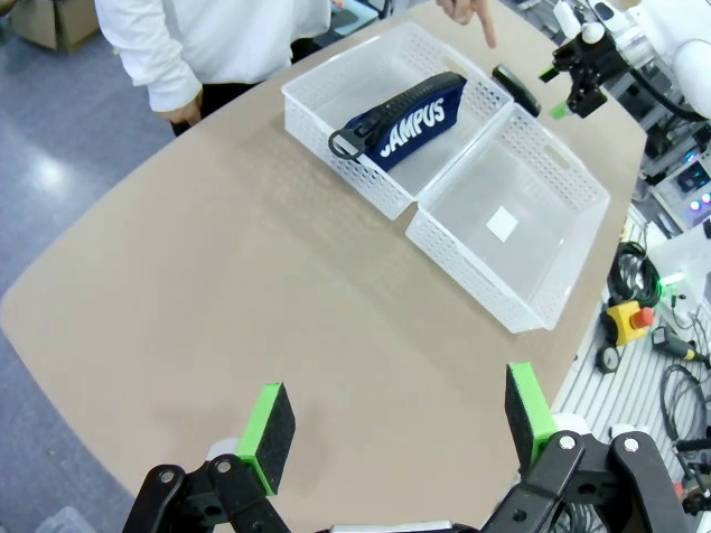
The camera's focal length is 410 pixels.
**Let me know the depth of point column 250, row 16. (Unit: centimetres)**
55.6 cm

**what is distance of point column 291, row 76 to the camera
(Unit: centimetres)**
56.1 cm

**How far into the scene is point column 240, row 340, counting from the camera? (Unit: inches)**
16.2 in

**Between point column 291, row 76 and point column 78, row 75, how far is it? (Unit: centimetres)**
168.5 cm

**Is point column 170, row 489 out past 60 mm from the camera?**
yes

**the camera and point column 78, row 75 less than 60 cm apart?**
no

